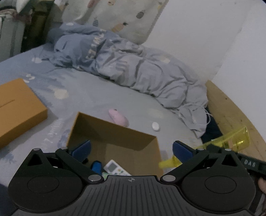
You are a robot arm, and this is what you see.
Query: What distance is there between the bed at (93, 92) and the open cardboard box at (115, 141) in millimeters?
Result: 339
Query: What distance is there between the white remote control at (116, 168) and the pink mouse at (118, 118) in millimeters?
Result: 246
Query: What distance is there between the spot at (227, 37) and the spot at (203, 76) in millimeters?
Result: 686
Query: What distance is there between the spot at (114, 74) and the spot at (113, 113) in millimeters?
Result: 338
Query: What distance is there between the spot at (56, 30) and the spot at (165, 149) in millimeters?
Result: 1333
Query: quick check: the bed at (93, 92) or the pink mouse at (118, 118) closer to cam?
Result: pink mouse
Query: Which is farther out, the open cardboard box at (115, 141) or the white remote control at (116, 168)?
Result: open cardboard box
